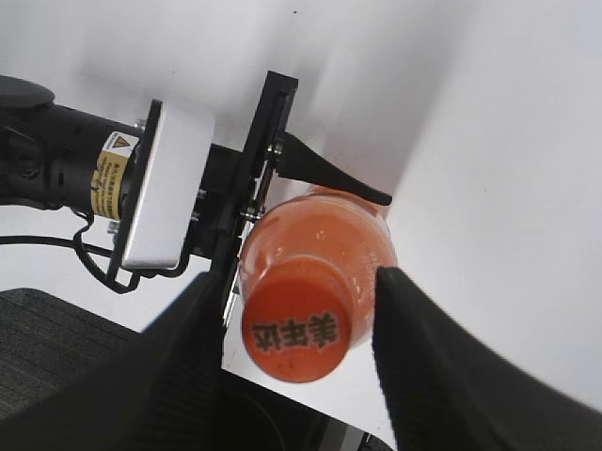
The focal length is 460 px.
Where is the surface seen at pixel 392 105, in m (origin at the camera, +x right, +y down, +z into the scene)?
(0.064, -0.074, 0.332)

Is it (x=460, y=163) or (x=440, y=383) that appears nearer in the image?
(x=440, y=383)

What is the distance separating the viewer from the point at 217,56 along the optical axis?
34.5 centimetres

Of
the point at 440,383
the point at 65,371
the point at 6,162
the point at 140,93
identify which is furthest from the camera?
the point at 65,371

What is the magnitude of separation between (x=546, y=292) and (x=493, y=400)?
0.310 meters

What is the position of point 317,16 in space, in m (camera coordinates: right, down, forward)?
(0.010, -0.137, 0.331)

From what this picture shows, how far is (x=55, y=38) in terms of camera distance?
0.361 m

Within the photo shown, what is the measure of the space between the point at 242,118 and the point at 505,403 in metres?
0.308

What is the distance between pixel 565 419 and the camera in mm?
60

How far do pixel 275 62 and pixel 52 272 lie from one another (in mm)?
250

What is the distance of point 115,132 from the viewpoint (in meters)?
0.255

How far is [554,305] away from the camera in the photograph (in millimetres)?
336

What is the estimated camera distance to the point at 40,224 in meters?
0.382

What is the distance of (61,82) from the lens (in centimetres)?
36.5

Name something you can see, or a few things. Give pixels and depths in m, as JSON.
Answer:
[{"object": "cap", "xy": [296, 331], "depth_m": 0.117}]

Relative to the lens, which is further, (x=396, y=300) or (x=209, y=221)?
(x=209, y=221)

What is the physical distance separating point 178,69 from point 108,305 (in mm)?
199

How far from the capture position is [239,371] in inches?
14.71
